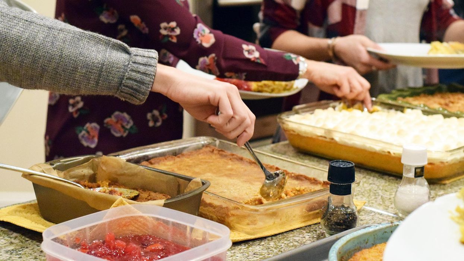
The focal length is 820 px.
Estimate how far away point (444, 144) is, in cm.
140.0
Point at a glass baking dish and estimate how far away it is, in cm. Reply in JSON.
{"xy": [240, 211], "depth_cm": 112.0}
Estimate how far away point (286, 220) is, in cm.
114.9
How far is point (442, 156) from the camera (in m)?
1.334
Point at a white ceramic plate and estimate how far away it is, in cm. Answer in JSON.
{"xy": [244, 93], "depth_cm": 156.7}
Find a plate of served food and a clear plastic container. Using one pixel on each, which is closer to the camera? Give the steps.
Plate of served food: pixel (253, 86), depth ≈ 166.4 cm
Clear plastic container: pixel (139, 223), depth ≈ 101.4 cm
Compare the depths: 101.4 < 166.4
Closer to the camera: clear plastic container
